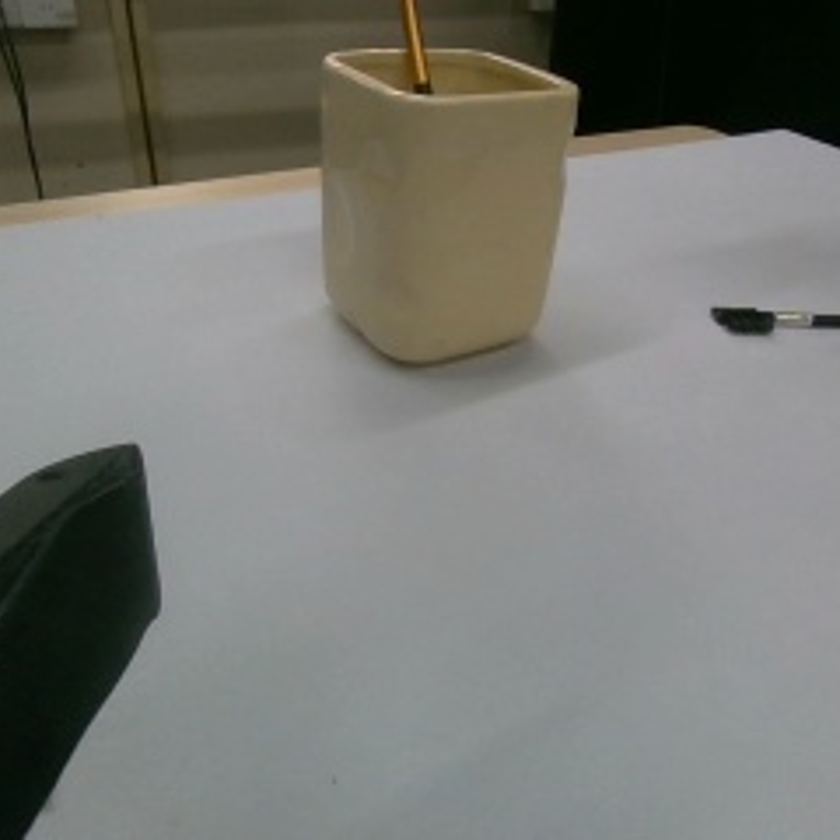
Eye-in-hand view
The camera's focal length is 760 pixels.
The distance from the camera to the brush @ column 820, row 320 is 380 mm.
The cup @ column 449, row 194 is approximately 98 mm in width.
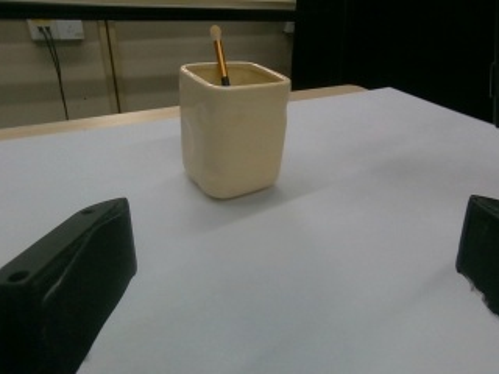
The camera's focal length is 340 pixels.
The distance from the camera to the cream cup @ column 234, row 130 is 277 mm.
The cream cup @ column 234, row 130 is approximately 96 mm in width.
